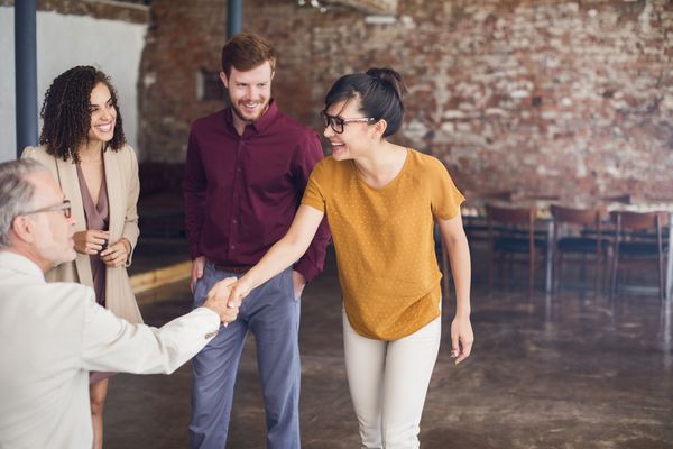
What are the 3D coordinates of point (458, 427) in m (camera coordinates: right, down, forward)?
(0.61, 1.01, 4.46)

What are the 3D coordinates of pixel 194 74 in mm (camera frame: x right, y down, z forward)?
(-2055, -2169, 12891)

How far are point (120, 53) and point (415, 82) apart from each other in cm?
423

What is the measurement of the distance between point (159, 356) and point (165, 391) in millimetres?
3033

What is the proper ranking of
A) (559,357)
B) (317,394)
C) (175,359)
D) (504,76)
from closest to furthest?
(175,359), (317,394), (559,357), (504,76)

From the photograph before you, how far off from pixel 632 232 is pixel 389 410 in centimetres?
745

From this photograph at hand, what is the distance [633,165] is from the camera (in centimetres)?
1129

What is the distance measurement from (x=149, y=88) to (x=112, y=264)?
10.6 m

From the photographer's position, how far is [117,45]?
12578 millimetres

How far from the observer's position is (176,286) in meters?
8.88

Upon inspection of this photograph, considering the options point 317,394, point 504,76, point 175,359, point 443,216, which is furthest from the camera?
point 504,76

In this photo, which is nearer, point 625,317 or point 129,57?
point 625,317

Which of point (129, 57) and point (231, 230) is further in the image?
point (129, 57)

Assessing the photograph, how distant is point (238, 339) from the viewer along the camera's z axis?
322cm

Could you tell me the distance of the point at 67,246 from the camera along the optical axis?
2154 mm

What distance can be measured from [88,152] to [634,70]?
31.3 ft

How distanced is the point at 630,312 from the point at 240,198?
18.0 ft

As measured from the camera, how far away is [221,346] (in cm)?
315

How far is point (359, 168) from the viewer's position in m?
2.75

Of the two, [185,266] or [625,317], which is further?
[185,266]

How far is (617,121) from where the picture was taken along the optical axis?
11.3 metres

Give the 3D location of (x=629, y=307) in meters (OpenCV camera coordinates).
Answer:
(2.64, 0.74, 8.02)

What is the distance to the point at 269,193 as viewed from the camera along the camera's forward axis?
125 inches
